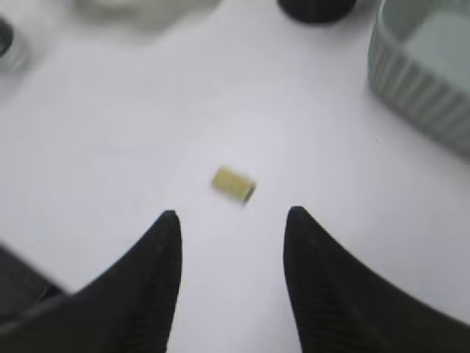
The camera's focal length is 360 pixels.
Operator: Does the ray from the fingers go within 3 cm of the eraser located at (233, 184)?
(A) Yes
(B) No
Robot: B
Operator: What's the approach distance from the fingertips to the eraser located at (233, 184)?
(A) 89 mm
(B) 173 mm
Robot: B
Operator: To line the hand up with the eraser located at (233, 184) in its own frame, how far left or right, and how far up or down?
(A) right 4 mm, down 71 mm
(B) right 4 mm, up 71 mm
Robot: A
